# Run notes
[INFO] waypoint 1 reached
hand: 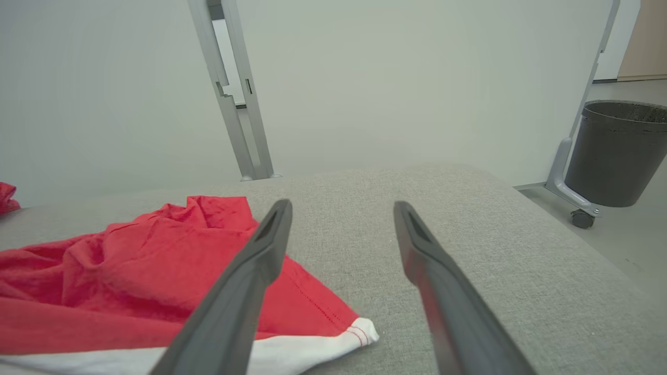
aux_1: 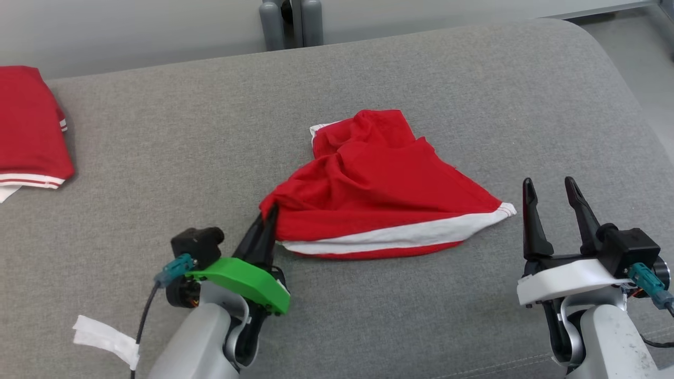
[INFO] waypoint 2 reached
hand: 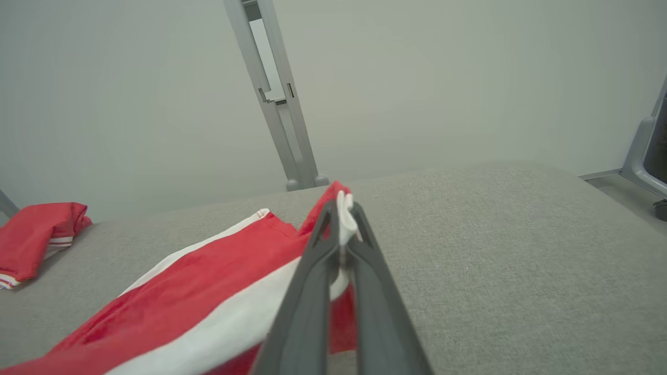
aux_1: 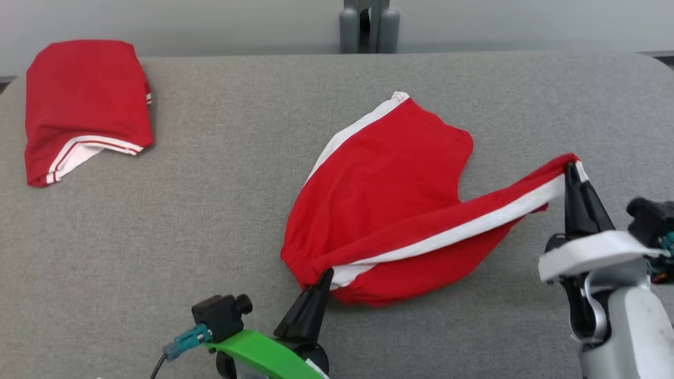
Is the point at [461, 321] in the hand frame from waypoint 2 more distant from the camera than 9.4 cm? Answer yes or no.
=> Yes.
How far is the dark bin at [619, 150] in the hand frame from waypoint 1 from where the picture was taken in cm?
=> Approx. 74.5 cm.
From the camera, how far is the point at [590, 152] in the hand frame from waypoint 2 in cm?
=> Approx. 71.2 cm.
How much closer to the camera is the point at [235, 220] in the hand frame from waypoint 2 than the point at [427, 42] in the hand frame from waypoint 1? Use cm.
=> 23.4 cm.
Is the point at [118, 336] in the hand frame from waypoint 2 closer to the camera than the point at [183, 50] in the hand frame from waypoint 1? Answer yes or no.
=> Yes.
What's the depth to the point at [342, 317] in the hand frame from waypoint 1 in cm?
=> Approx. 20.0 cm.
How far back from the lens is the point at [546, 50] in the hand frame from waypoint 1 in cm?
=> Approx. 66.6 cm.
